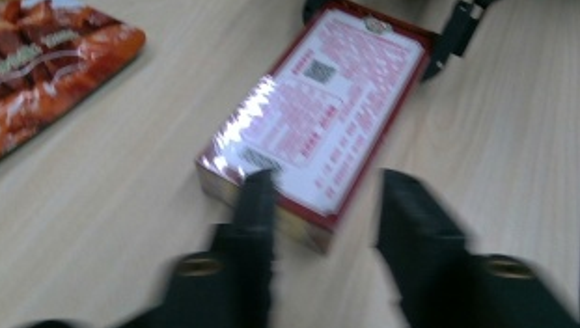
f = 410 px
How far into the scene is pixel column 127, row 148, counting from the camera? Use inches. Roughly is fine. about 7 in
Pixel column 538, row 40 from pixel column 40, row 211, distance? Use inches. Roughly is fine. about 11 in
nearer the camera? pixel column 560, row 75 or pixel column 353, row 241 pixel column 353, row 241
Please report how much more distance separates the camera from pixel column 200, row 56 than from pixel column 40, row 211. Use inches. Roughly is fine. about 2 in
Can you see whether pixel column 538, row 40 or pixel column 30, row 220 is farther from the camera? pixel column 538, row 40
